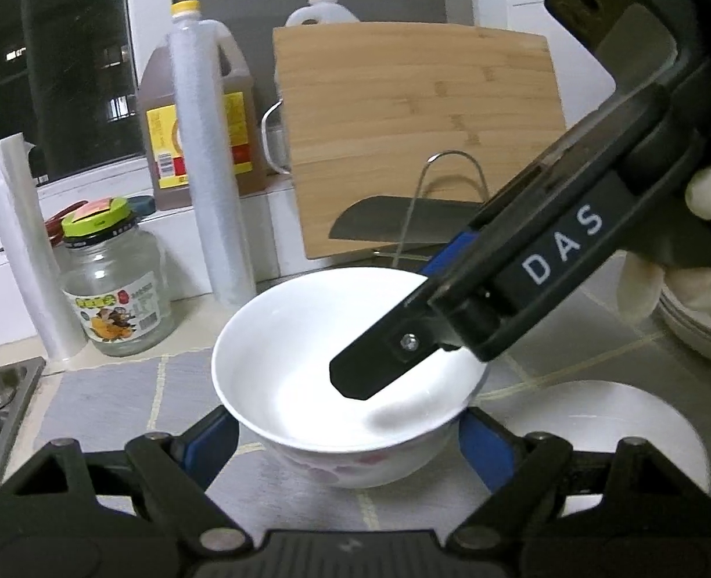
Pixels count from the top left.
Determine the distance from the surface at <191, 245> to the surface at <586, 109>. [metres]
Somewhere around 0.598 metres.

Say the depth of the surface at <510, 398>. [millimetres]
Somewhere near 305 millimetres.

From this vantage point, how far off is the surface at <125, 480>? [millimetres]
About 85 millimetres from the camera.

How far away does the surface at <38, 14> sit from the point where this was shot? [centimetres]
About 39.2 centimetres from the camera.

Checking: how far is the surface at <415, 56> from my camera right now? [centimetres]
It's about 42.7 centimetres away.

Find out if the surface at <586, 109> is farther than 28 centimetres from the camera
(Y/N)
Y.

